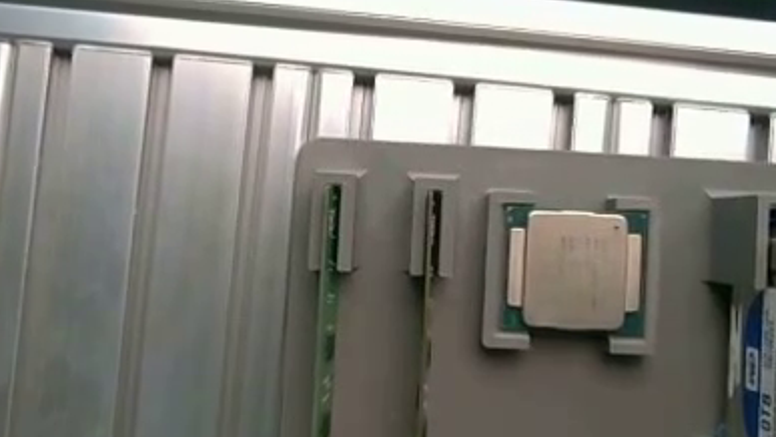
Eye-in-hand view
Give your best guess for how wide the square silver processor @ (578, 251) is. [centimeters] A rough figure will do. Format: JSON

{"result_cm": 4}

